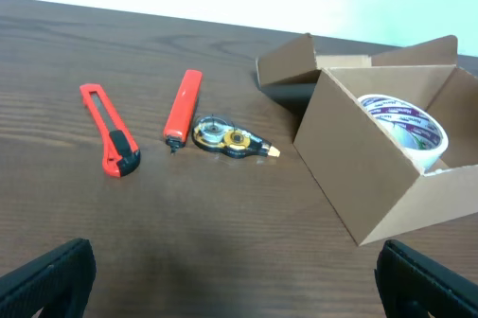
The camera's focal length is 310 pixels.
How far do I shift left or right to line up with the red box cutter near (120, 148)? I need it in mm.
107 left
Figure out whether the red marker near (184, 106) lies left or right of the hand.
left
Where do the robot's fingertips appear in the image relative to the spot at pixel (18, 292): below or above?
above
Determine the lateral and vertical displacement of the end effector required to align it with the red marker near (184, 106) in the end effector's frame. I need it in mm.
51 left and 29 down
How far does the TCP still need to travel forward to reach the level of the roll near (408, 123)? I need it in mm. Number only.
220
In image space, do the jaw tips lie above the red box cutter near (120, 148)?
no
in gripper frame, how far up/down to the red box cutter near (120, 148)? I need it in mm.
56 down
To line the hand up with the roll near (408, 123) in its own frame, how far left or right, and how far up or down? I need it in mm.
178 right and 42 down
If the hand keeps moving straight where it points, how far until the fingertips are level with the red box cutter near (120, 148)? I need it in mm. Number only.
191
